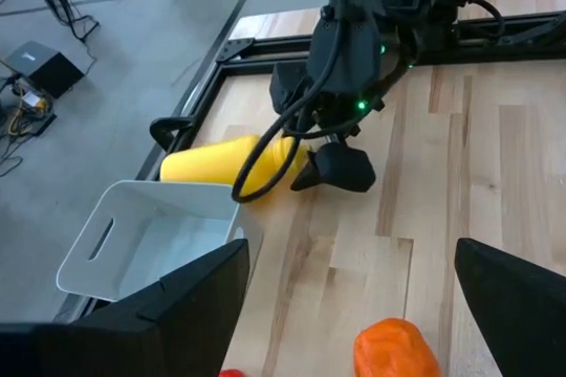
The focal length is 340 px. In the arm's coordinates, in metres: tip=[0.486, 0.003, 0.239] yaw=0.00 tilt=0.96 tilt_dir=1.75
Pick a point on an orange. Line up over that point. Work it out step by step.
Orange: at (397, 349)
Spot straight below the gripper: (398, 347)
Offset right in the image ~ -0.001 m
Offset up in the image ~ -0.002 m
Image right, in the arm's axes = (cos(yaw), sin(yaw)) = (cos(0.00), sin(0.00)) = (1.000, 0.000)
Image up, in the arm's axes = (-sin(yaw), cos(yaw)) = (0.000, 1.000)
Move = offset right * image right + offset up * image up = -0.001 * (1.000, 0.000) + (-0.002) * (0.000, 1.000) = (-0.001, -0.002) m
Goal = tip + move = (0.486, 0.003) + (-0.001, -0.002) = (0.485, 0.001) m
Length of the move = sqrt((-0.001)**2 + (-0.002)**2) = 0.002 m
Lined up before the move (within 0.02 m)? 0.002 < 0.02, so yes
